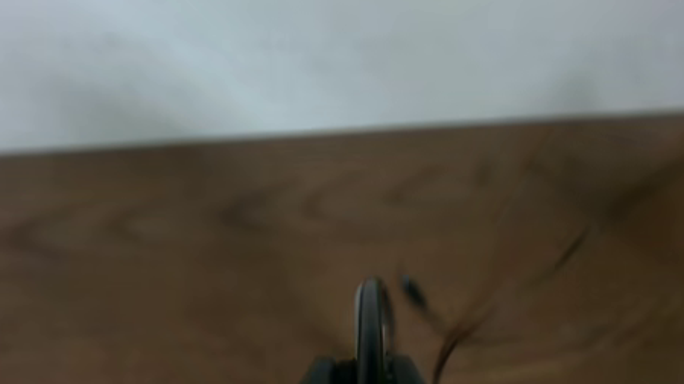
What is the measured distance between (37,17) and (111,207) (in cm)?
19.0

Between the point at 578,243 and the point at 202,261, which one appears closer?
the point at 202,261

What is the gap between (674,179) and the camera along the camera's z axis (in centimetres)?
75.6

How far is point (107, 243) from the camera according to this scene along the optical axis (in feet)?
1.632

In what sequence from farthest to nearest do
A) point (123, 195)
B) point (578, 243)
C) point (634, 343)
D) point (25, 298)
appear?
point (578, 243) → point (634, 343) → point (123, 195) → point (25, 298)

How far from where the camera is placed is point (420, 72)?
590 mm

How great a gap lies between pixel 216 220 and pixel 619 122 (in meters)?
0.668

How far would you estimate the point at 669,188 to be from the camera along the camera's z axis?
2.434ft

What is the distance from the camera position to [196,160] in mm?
573

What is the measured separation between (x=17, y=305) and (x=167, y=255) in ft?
0.437

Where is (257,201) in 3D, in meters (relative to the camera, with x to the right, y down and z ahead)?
(-0.094, 0.011, 0.563)

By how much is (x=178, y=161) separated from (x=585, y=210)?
21.28 inches

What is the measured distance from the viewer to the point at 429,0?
0.502 metres

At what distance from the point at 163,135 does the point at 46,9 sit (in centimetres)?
18.4

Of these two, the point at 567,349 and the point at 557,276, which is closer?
the point at 567,349

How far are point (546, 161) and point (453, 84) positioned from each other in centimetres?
19.8

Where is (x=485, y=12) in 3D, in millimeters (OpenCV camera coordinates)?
(157, -195, 535)

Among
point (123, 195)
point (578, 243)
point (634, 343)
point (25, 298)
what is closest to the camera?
point (25, 298)

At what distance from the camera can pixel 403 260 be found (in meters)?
0.564

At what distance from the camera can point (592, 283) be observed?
1.995 feet

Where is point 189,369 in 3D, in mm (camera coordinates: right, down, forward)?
(-139, 162, 450)

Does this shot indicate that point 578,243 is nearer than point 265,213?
No

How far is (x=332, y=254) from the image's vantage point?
1.797 feet
